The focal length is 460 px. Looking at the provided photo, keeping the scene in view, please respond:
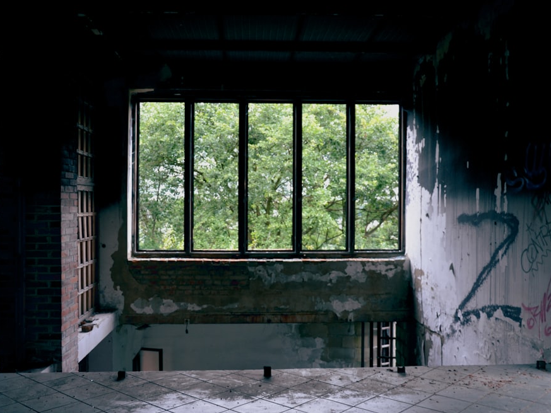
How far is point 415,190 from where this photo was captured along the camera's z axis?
6.02 meters

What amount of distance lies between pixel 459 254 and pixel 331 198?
1.94 metres

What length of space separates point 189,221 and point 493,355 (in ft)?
12.8

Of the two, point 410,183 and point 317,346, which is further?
point 317,346

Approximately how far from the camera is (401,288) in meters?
6.12

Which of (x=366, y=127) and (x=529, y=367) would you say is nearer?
(x=529, y=367)

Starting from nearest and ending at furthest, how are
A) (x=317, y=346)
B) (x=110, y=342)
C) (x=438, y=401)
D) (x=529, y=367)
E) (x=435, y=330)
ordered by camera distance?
(x=438, y=401), (x=529, y=367), (x=435, y=330), (x=110, y=342), (x=317, y=346)

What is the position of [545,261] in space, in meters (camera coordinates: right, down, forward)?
(2.06, 0.42, 3.46)

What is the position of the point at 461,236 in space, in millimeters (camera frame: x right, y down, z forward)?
(1957, 319, 4790)

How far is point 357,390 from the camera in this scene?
3.03m

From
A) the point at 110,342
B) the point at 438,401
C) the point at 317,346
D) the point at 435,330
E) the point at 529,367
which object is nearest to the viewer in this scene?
the point at 438,401

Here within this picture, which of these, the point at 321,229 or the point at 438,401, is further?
the point at 321,229

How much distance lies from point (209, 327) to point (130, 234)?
3430 millimetres

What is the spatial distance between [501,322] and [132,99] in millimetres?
5080

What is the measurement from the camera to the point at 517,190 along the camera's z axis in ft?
12.5

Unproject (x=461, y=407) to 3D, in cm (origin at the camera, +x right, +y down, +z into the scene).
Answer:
(111, 120, 272)

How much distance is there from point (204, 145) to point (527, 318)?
426 centimetres

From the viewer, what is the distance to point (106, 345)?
6415 millimetres

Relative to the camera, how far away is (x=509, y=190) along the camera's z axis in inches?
154

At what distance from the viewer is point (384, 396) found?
2.93 meters

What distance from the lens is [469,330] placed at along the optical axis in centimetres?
463

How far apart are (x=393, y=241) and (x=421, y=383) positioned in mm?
3362

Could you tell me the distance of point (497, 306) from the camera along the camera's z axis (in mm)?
4104
